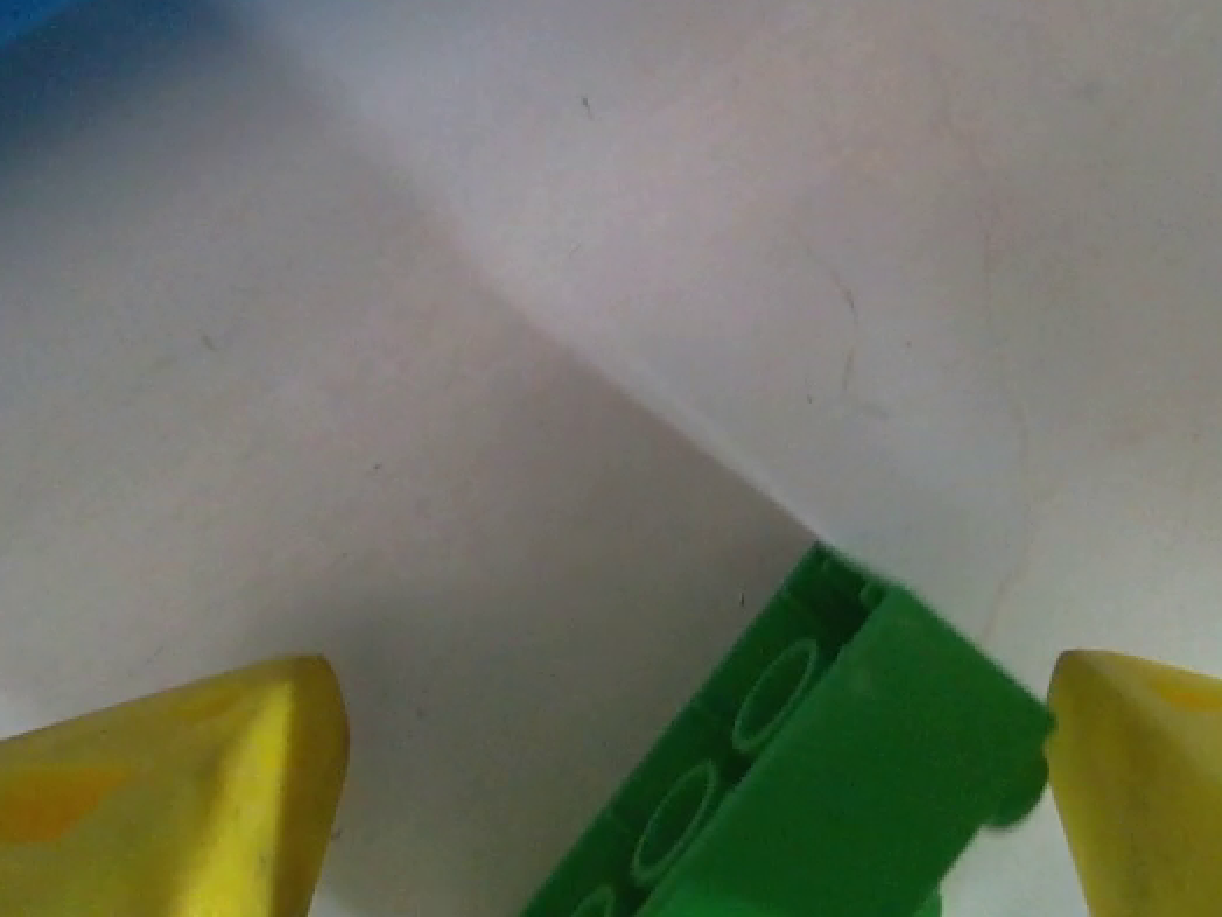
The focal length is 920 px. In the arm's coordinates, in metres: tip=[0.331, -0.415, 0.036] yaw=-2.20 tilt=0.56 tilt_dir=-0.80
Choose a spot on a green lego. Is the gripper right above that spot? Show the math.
Green lego: at (829, 754)
Spot straight below the gripper: (682, 670)
Gap right in the image ~ 0.010 m
Gap up in the image ~ -0.002 m
Image right, in the arm's axes = (cos(yaw), sin(yaw)) = (cos(-2.20), sin(-2.20)) = (-0.589, -0.808)
Image up, in the arm's axes = (-sin(yaw), cos(yaw)) = (0.808, -0.589)
Move = gap right * image right + gap up * image up = 0.010 * (-0.589, -0.808) + (-0.002) * (0.808, -0.589) = (-0.008, -0.007) m
Target = tip + move = (0.331, -0.415) + (-0.008, -0.007) = (0.323, -0.422) m
Length of the move = sqrt((-0.008)**2 + (-0.007)**2) = 0.011 m
Lined up (within 0.02 m)? 0.011 < 0.02, so yes
